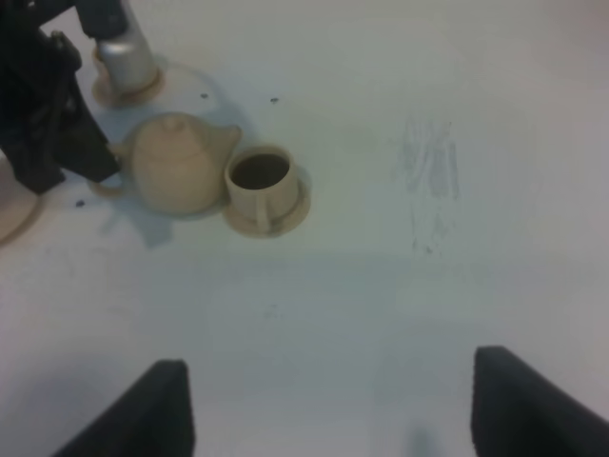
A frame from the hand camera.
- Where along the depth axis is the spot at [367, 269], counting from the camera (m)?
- About 0.417 metres.
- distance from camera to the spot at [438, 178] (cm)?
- About 46.7 centimetres.
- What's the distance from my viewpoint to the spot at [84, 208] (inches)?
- About 19.0 inches.
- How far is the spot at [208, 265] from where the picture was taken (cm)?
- About 43.3 centimetres.
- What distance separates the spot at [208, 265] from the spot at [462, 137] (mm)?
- About 242 millimetres.
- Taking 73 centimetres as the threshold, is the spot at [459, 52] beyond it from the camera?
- No.
